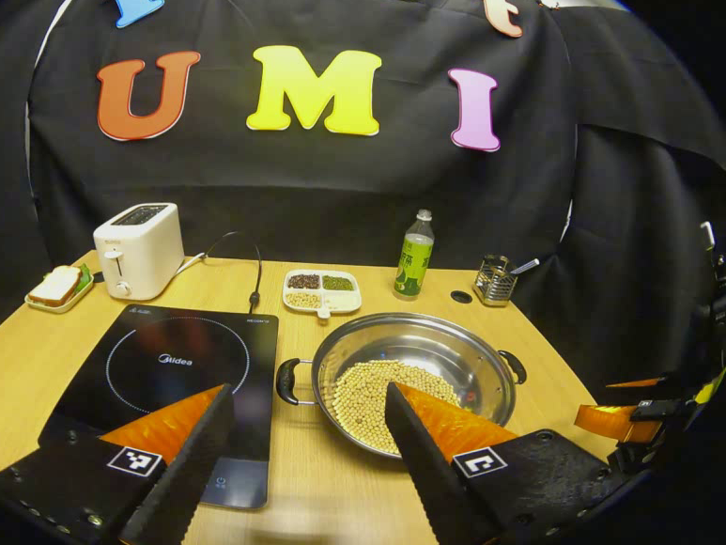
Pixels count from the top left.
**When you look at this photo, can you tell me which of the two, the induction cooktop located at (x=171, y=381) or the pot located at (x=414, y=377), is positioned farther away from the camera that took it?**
The pot

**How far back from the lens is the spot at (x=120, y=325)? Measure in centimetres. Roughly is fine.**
33 centimetres

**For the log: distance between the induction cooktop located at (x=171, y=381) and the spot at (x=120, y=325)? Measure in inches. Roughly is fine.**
6 inches

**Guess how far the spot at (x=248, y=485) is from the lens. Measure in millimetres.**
190 millimetres

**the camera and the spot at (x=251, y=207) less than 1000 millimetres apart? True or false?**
True

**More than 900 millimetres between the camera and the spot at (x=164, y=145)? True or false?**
False

